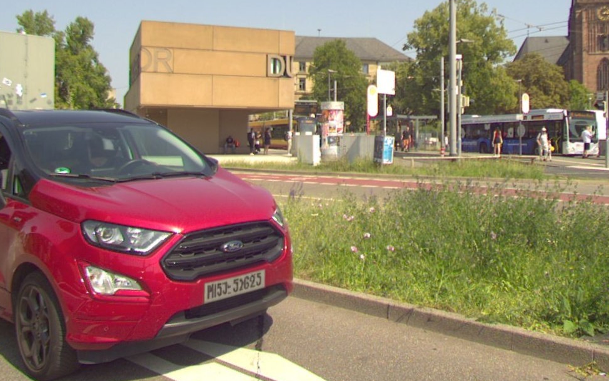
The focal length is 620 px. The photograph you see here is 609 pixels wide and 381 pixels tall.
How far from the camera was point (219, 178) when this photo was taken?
458cm

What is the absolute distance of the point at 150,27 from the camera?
34998mm

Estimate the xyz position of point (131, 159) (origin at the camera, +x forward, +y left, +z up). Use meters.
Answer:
(5.82, 1.59, 0.28)

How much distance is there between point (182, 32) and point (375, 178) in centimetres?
2025

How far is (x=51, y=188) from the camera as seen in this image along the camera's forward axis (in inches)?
151

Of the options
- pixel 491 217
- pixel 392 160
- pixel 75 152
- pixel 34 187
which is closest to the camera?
pixel 34 187

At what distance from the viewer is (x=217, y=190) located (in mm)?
4321

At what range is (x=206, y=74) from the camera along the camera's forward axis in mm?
36194

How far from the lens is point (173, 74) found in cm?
3567

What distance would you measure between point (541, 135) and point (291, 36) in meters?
15.8

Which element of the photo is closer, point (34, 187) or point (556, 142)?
point (34, 187)

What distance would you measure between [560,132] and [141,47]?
2642 cm

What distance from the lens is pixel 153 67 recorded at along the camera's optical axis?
35.3 m

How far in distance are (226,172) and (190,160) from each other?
0.54m

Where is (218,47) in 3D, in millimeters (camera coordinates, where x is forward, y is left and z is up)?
(36286, 5114, 8188)

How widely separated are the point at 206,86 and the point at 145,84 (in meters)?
3.40

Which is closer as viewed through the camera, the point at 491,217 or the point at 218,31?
the point at 491,217

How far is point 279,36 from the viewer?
1475 inches

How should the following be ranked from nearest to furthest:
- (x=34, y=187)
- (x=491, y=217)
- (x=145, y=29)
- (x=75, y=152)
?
(x=34, y=187) < (x=75, y=152) < (x=491, y=217) < (x=145, y=29)

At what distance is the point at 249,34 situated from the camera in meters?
36.8

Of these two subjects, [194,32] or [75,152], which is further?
[194,32]

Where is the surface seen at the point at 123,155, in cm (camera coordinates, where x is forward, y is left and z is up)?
(584, 167, 32)

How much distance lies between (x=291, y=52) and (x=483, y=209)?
31.9 metres
